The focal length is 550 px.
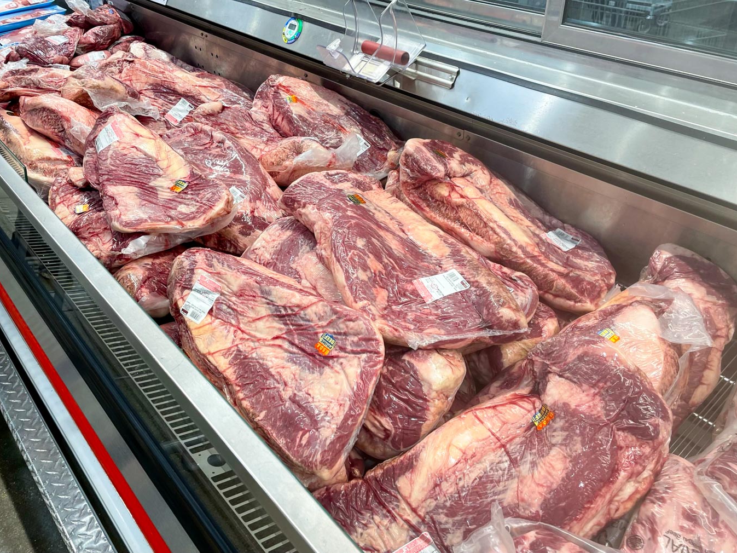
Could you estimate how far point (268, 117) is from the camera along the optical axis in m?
2.91

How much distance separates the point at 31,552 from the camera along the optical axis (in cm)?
275

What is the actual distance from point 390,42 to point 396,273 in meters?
1.34

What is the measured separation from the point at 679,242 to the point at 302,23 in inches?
84.2

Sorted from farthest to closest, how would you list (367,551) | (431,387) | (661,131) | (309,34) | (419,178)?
(309,34)
(419,178)
(661,131)
(431,387)
(367,551)

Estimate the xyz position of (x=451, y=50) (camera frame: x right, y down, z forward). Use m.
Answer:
(0.37, -1.00, 2.44)

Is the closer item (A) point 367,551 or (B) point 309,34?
(A) point 367,551

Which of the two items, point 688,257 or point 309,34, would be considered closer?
point 688,257

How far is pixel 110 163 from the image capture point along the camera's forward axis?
2.21m

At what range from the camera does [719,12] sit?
1968 mm

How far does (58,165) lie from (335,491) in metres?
2.15

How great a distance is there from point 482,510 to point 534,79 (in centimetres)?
160

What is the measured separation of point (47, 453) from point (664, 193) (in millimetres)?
2674

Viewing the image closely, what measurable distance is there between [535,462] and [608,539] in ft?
0.92

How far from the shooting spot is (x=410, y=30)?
8.50 ft

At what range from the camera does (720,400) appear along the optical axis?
1.79 m

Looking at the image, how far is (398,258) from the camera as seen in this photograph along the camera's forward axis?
1.81 meters

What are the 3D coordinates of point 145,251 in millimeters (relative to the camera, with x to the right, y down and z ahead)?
(-845, -96, 2086)

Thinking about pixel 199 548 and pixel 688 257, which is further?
pixel 688 257

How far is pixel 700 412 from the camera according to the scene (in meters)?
1.78

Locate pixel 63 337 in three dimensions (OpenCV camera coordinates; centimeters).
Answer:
(-128, 25, 232)

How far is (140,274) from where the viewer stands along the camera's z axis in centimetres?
202

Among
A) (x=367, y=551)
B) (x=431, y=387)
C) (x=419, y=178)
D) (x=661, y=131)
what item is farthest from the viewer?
(x=419, y=178)
